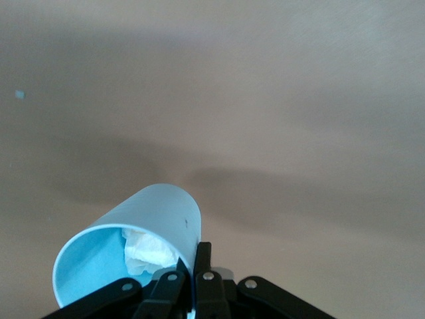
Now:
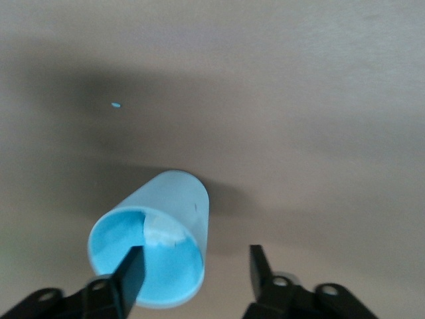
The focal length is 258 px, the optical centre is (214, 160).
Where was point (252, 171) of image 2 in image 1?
[149, 157]
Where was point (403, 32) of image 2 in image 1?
[260, 45]
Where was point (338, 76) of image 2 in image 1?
[212, 78]
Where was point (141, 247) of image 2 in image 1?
on the gripper
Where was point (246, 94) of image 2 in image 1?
[136, 90]
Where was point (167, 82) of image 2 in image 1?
[65, 77]
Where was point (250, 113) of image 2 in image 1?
[141, 107]
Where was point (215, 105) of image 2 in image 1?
[111, 99]
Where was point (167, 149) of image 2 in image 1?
[73, 137]
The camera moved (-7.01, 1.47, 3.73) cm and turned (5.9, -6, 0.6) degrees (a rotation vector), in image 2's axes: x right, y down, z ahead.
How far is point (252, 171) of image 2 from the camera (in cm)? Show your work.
Same point in image 1: (149, 157)
Lens distortion: small
With the camera's turn undone = (149, 157) rotated by (-5.9, 6, -0.6) degrees = (177, 184)
Parallax in x = 177 - 252 = -75 px
Pixels from centre = 177 - 214 = -37 px
Depth = (focal length · move right - pixels from centre · move ahead) / parallax = (258 · (-7.01) - (-37) · 3.73) / (-75) = (-1808.58 - (-138.01)) / (-75) = -1670.57 / (-75) = 22.3 cm
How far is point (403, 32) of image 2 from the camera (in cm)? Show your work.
Same point in image 1: (260, 45)
Lens distortion: small
With the camera's turn undone = (260, 45) rotated by (-5.9, 6, -0.6) degrees = (285, 73)
Parallax in x = 285 - 403 = -118 px
Pixels from centre = 285 - 214 = 71 px
Depth = (focal length · move right - pixels from centre · move ahead) / parallax = (258 · (-7.01) - 71 · 3.73) / (-118) = (-1808.58 - 264.83) / (-118) = -2073.41 / (-118) = 17.6 cm
